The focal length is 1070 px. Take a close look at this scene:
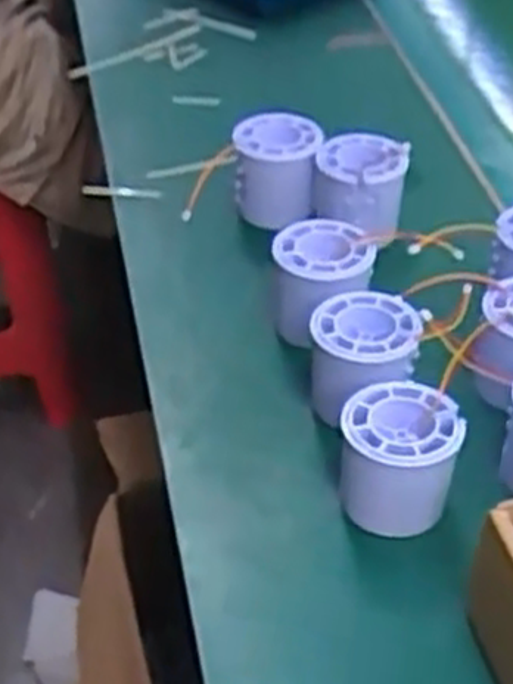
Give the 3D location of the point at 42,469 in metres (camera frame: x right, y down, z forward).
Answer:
(-0.331, 0.197, 1.645)

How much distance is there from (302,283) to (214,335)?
0.235ft

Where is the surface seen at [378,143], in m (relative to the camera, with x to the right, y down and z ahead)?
(0.072, -0.115, 0.661)

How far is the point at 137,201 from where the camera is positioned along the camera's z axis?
73.3 cm

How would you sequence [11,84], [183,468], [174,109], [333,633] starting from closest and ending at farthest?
[333,633] → [183,468] → [174,109] → [11,84]

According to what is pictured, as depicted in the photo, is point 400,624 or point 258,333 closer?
point 400,624

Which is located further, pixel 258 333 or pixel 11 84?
pixel 11 84

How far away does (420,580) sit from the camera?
0.496 m

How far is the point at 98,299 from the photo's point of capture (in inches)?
53.55

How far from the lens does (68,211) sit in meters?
1.342

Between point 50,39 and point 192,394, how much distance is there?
77.1 cm

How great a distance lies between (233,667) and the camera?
44.7 centimetres

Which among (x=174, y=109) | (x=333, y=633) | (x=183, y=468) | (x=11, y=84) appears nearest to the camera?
(x=333, y=633)

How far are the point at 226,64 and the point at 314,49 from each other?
0.071 meters

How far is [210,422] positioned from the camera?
56.7 cm

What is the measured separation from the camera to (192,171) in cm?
74.2

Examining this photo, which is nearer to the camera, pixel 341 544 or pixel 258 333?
pixel 341 544

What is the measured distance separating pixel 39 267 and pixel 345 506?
945 millimetres

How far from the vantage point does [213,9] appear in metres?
0.929

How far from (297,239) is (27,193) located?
0.761m

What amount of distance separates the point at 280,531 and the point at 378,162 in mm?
242

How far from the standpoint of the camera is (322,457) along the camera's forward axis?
54.7cm

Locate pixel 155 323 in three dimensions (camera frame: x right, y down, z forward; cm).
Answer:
(-5.9, -1.0, 63.1)
